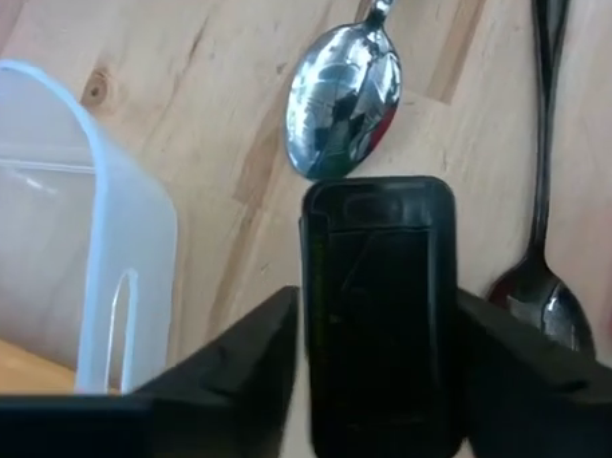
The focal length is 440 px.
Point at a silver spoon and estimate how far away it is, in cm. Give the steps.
Pixel: (344, 89)
Endpoints: (294, 79), (400, 80)
Span in the image = sqrt((400 - 294)**2 + (80 - 79)**2) = 106 px
Real span ~ 3.9 cm
Distance from the camera = focal length * real span / span in the image = 440 * 3.9 / 106 = 16.2 cm
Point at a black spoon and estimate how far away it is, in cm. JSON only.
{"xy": [529, 289], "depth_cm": 16.0}
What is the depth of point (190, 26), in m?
0.163
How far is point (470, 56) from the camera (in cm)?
17.1
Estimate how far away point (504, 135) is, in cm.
17.1
